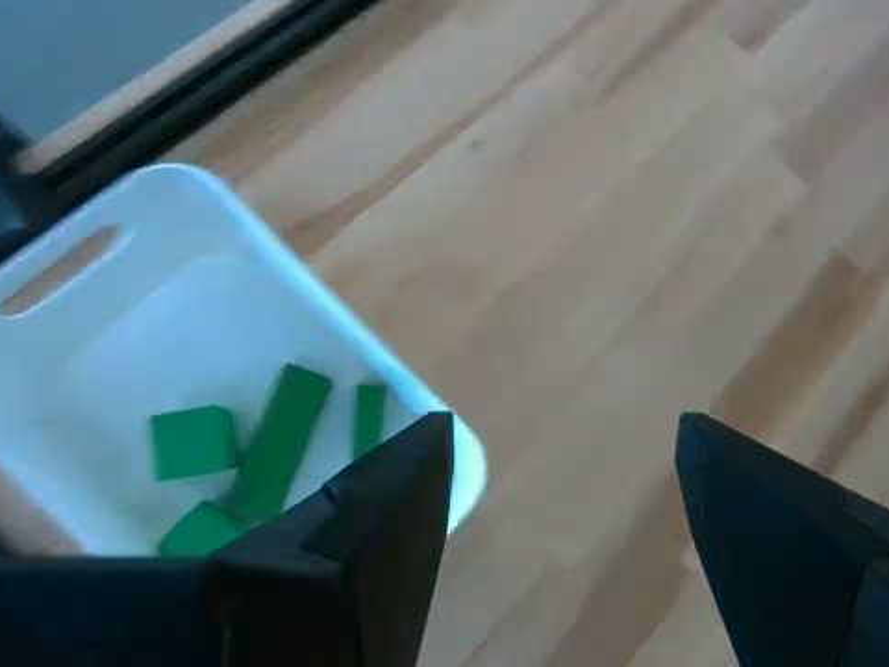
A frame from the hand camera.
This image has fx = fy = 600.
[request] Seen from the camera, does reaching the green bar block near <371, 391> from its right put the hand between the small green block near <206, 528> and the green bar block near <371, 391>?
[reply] No
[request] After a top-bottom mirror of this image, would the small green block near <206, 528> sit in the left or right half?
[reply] Left
